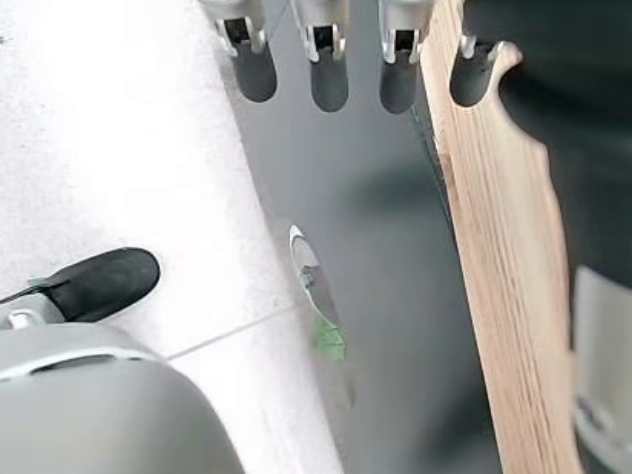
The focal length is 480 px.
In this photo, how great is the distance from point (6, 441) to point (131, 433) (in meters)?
0.03

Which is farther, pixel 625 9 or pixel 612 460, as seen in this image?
pixel 612 460

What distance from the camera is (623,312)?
6.0 centimetres

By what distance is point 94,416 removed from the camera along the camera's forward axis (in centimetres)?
15.8

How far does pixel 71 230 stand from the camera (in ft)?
2.11

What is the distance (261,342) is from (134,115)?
0.34 meters

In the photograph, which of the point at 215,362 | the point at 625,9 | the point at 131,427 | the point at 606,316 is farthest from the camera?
the point at 215,362

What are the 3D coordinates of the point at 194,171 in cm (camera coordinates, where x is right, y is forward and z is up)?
(-16.1, 67.5, 8.9)

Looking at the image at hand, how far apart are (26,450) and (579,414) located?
0.15 metres

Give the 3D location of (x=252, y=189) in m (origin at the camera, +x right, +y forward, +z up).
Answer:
(-0.086, 0.685, 0.066)

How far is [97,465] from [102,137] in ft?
1.94

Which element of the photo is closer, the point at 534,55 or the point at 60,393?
the point at 534,55

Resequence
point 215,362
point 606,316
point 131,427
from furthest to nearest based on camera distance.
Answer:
point 215,362 → point 131,427 → point 606,316

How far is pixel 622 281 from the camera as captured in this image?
0.06 metres

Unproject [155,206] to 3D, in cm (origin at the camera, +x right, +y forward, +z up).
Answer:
(-20.6, 66.2, 4.0)

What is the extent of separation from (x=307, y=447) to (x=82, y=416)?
0.56m

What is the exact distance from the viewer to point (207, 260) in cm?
66.6

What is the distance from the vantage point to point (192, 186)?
0.67 m

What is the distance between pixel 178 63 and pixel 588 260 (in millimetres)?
707

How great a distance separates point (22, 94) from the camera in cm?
65.5

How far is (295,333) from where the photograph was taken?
2.208 feet

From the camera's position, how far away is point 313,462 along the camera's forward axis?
66.3 centimetres

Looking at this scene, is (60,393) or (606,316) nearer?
(606,316)
